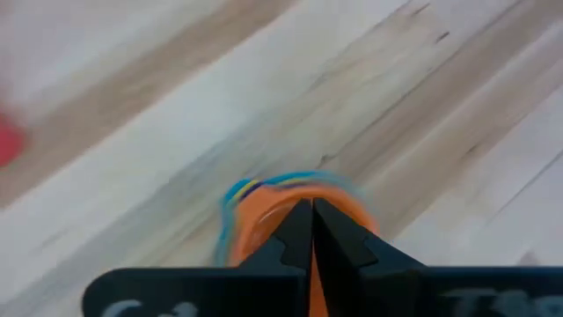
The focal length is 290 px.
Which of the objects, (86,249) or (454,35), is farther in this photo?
(454,35)

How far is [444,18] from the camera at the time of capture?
218mm

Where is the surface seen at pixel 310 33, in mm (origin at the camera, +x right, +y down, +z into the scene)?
(18, -90, 199)

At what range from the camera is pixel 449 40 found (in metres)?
0.22

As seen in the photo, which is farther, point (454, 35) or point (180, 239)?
point (454, 35)

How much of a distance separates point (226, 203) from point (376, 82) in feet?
0.45

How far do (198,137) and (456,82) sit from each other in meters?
0.20

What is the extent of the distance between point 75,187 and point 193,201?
0.07 m

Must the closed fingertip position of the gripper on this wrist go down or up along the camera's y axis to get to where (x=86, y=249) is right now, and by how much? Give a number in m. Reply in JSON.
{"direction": "down", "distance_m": 0.035}

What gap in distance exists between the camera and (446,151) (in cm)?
21.8

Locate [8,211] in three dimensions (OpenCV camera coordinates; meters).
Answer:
(-0.161, 0.029, 0.165)

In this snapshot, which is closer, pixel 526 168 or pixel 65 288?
pixel 65 288

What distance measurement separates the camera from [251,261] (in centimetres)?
6.1

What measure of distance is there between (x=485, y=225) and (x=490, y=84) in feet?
0.37

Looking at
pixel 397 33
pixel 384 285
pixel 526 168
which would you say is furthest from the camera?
pixel 526 168

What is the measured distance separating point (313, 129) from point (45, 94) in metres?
0.17

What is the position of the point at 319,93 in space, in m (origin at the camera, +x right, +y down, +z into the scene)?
(0.025, -0.047, 0.200)

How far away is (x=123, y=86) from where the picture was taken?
0.18 metres

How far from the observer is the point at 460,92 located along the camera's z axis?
22.0 centimetres

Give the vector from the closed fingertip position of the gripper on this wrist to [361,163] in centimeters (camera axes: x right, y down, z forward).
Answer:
(4.5, -1.8, 9.5)

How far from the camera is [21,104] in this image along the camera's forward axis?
16.6 centimetres

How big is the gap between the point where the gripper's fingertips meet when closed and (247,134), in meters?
0.10

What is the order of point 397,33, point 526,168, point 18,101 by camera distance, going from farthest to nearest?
point 526,168 > point 397,33 > point 18,101

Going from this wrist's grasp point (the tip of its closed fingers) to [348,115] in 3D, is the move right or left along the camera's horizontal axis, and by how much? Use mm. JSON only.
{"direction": "right", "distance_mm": 36}

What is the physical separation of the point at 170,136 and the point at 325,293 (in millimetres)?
140

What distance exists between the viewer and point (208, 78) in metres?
0.19

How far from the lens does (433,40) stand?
216mm
